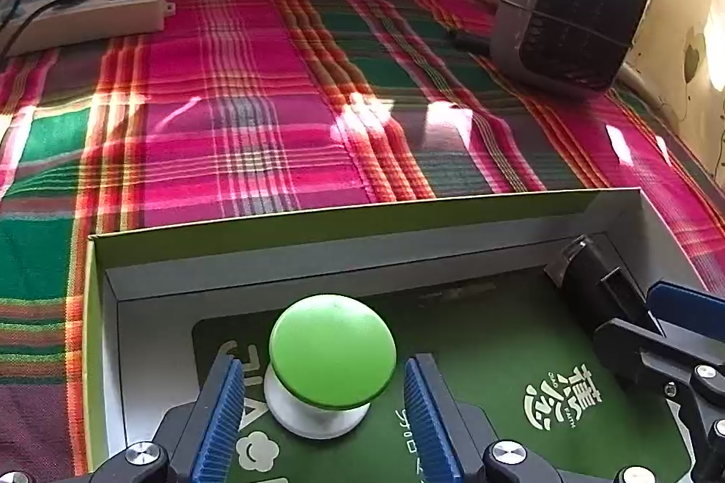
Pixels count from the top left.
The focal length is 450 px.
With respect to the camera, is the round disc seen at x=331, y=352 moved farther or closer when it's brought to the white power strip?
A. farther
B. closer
A.

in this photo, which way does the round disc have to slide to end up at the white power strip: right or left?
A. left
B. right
A.

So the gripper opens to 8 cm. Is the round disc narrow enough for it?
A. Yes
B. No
A.

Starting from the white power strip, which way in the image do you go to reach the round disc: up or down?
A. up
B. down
B.

